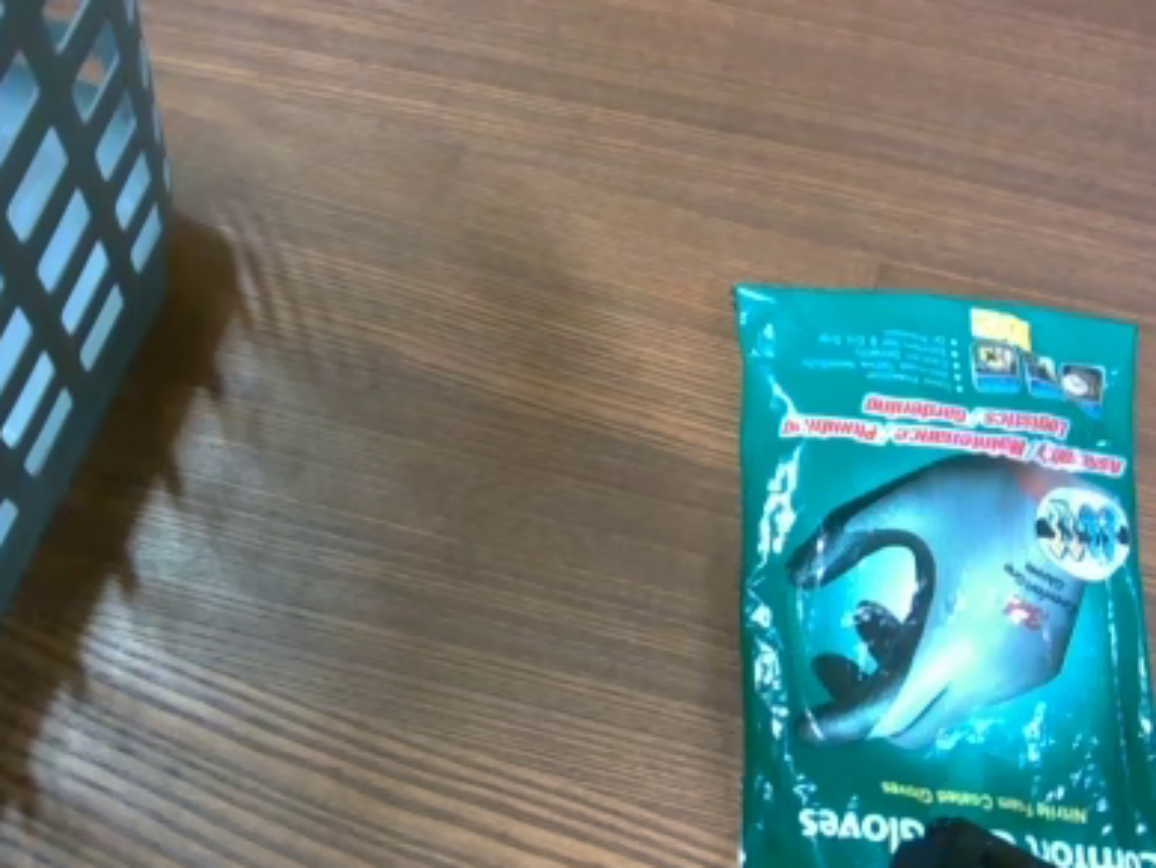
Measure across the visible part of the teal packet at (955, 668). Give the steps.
Real size: about 12.5 cm
Endpoints: (748, 674), (1149, 663)
Apparent size = sqrt((1149 - 748)^2 + (674 - 663)^2) = 401 px
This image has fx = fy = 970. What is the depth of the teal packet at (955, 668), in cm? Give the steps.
Depth = focal length * real size / apparent size = 970 * 12.5 / 401 = 30.2 cm
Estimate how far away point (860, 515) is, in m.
0.309
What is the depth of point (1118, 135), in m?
0.385
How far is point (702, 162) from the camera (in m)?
0.377
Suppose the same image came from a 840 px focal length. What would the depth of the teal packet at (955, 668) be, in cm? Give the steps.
Depth = focal length * real size / apparent size = 840 * 12.5 / 401 = 26.2 cm
